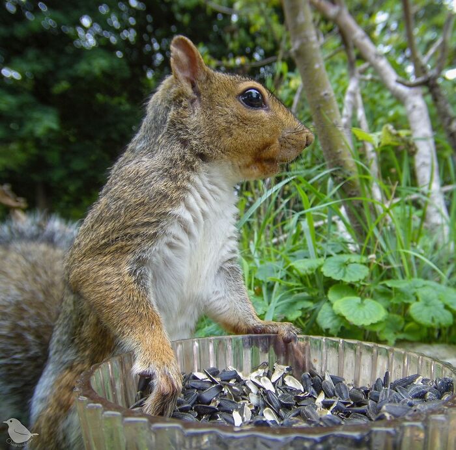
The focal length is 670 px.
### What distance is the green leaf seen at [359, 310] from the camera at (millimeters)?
690

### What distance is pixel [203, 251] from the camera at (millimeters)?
632

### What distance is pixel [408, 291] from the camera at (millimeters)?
763

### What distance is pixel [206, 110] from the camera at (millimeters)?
643

